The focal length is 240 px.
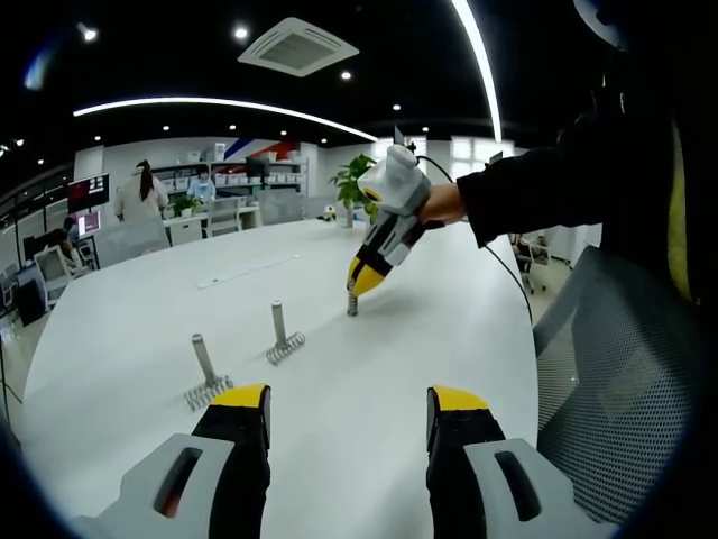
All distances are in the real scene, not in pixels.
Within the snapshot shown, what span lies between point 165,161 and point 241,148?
203.2 cm

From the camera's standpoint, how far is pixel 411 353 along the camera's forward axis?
26.4 centimetres

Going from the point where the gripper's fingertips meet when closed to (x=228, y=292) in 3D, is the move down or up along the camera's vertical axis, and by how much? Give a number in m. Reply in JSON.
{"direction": "up", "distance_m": 0.031}

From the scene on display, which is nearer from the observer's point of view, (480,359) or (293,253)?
(480,359)

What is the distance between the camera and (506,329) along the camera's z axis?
0.301 metres

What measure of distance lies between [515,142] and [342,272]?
5729 mm

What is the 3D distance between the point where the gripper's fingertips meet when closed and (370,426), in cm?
8.4

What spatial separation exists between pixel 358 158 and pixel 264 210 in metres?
1.558

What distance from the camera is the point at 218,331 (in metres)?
0.285

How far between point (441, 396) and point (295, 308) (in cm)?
30.0

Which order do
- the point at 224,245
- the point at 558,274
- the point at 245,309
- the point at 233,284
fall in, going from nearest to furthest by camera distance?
the point at 245,309, the point at 233,284, the point at 224,245, the point at 558,274

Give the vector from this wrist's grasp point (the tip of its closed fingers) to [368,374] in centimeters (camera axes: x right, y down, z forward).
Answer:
(1.2, 4.1, 11.6)

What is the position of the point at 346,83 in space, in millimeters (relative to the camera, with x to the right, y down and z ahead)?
(-129, -3295, 3030)

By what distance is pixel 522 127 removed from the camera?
10.249 ft

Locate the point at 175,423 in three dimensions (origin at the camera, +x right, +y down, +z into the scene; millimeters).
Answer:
(-160, 131, 137)

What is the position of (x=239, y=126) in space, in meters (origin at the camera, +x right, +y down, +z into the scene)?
(-2.750, -3.657, 4.381)

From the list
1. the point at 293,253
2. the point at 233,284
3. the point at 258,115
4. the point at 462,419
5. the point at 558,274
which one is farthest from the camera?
the point at 258,115

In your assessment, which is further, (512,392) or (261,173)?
(261,173)

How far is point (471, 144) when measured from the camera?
4330mm

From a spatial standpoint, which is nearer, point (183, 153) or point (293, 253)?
point (293, 253)

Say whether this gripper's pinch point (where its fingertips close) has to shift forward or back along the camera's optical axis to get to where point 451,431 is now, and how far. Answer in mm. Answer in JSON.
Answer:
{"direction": "back", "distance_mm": 45}

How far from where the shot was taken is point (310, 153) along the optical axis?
6.079 metres

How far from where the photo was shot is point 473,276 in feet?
1.705

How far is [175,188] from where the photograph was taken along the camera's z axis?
369.0 centimetres

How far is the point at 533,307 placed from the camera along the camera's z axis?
92.65 inches

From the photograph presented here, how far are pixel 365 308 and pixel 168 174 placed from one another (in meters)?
5.527

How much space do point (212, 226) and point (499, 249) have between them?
2976 millimetres
